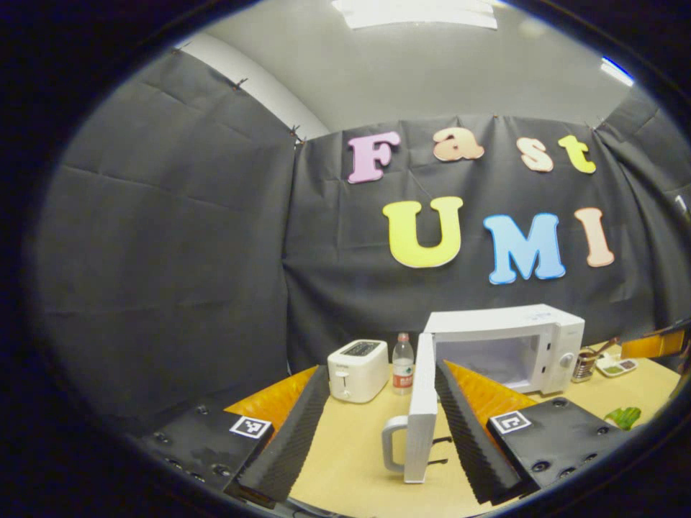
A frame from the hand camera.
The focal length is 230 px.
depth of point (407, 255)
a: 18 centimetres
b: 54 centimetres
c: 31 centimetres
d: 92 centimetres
d
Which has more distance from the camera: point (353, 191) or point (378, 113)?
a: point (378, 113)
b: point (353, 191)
a
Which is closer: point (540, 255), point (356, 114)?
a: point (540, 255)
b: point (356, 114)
a
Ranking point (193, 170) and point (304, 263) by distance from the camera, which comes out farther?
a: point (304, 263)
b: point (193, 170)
a
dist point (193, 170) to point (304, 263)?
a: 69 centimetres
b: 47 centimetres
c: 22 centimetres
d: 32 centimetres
a
